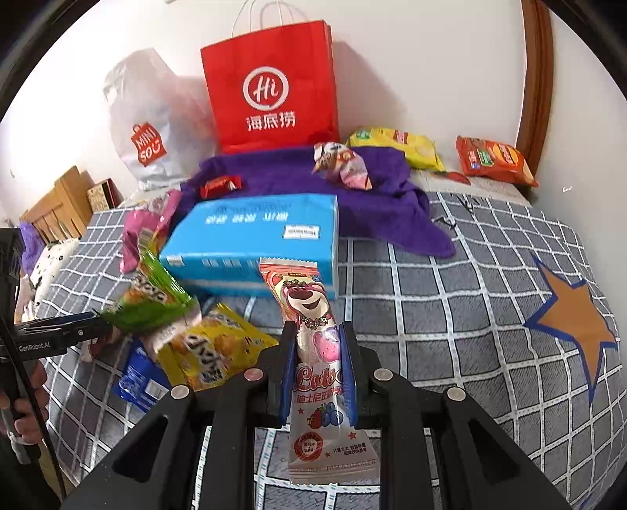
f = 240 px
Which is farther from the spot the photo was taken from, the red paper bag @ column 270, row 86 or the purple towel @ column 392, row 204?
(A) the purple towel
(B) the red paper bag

B

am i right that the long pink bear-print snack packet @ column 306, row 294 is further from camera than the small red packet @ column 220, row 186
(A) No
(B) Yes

A

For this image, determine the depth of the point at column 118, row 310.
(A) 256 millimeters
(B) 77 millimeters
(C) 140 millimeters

C

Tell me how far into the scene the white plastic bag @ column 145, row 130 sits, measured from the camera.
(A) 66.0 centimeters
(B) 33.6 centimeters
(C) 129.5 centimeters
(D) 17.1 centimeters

B

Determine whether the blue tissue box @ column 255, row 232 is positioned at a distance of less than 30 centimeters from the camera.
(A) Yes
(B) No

A

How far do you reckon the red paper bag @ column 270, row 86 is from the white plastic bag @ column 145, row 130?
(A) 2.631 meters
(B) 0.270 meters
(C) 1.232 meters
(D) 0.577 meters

B

